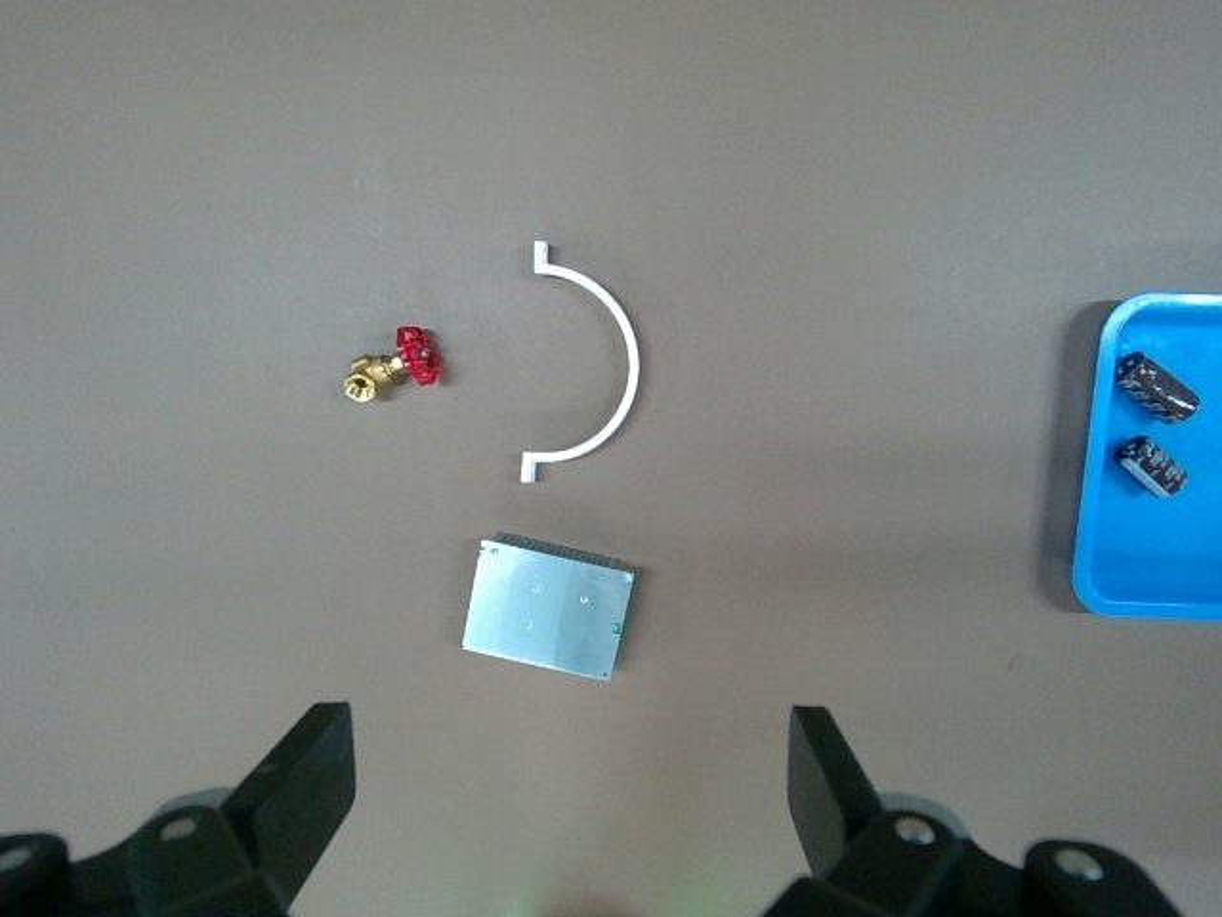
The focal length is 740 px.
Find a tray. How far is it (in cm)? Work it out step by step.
Location: (1148, 553)
Edge pixels: (1147, 295), (1147, 616)
Span in the image = 616 - 295 = 321 px
Actual span ≈ 25.9 cm
Depth = focal length · actual span / span in the image = 740 · 25.9 / 321 = 59.7 cm
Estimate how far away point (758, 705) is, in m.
0.66
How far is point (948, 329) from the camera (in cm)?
61.1
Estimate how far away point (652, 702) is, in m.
0.67
